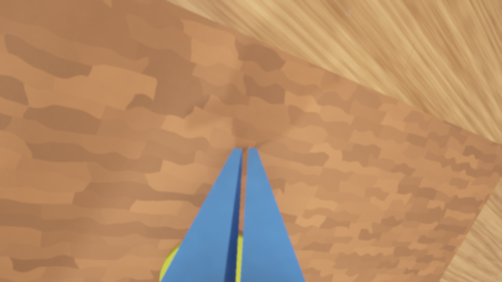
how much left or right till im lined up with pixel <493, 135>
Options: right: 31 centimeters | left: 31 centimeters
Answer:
right: 31 centimeters
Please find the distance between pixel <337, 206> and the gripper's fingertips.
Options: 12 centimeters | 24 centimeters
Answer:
12 centimeters
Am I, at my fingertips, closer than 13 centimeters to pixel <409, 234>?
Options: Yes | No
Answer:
No
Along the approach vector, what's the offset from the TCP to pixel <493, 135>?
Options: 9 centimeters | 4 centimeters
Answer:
9 centimeters
